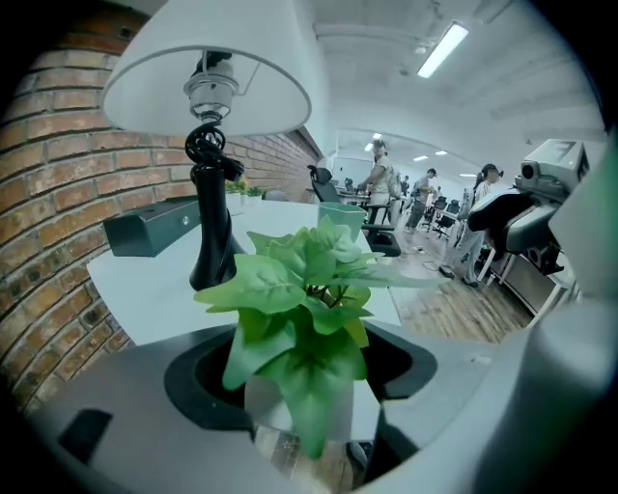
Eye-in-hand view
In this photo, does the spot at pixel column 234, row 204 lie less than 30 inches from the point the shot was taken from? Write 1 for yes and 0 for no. 1
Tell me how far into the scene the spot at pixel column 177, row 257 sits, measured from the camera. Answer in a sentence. The camera is separated from the spot at pixel column 177, row 257 by 8.5 inches.
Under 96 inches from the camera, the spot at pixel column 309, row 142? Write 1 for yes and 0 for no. 1
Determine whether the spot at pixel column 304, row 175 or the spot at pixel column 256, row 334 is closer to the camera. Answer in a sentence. From the camera's viewpoint, the closer of the spot at pixel column 304, row 175 and the spot at pixel column 256, row 334 is the spot at pixel column 256, row 334.
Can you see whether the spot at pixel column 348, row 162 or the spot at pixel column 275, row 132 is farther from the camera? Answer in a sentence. Given the spot at pixel column 348, row 162 and the spot at pixel column 275, row 132, the farther one from the lens is the spot at pixel column 348, row 162.
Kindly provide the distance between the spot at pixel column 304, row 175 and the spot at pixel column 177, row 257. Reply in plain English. Straight-line distance, the spot at pixel column 304, row 175 to the spot at pixel column 177, row 257: 84.8 inches.
